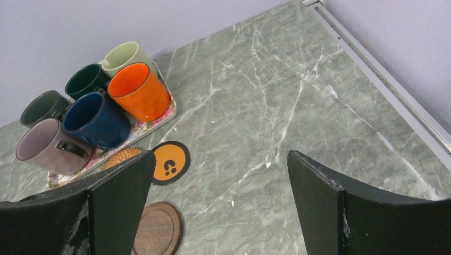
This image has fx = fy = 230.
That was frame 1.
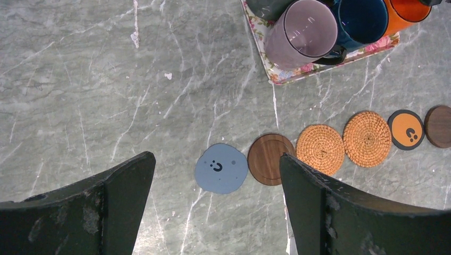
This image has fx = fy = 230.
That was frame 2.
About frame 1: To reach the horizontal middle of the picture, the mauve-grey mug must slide right.
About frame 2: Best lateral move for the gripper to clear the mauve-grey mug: left.
